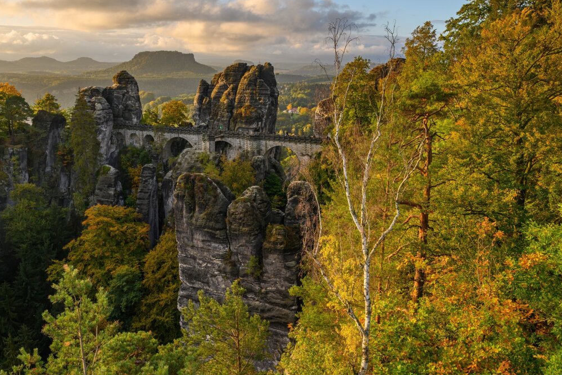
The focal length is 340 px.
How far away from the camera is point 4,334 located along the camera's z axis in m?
29.2

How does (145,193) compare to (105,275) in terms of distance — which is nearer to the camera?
(105,275)

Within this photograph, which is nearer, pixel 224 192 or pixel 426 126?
pixel 426 126

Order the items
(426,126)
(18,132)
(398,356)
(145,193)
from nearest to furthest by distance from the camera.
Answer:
(398,356), (426,126), (145,193), (18,132)

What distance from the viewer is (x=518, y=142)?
12117mm

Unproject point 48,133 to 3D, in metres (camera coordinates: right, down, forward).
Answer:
(-29.13, -6.75, 42.98)

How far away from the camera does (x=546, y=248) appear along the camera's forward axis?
8991 mm

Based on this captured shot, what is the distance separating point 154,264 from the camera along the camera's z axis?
2932cm

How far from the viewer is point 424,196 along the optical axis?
11.9 metres

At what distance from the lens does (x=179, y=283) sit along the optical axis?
28182 mm

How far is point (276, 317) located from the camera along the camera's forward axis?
2106 cm

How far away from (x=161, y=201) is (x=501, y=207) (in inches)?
1381

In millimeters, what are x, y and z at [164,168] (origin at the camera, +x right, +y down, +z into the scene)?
(-16698, -2701, 49020)

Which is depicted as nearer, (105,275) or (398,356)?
(398,356)

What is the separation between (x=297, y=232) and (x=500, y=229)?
12.1 metres

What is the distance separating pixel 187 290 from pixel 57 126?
110 ft

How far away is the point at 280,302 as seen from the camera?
20.9 metres

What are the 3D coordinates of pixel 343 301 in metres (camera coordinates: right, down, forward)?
(1.69, 3.05, 9.14)

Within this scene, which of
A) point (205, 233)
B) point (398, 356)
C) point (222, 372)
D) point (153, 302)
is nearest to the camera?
point (398, 356)

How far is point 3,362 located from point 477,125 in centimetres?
3512

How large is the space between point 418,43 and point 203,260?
77.7 feet

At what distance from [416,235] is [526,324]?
438 cm

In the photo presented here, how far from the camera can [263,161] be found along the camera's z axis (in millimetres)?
40812
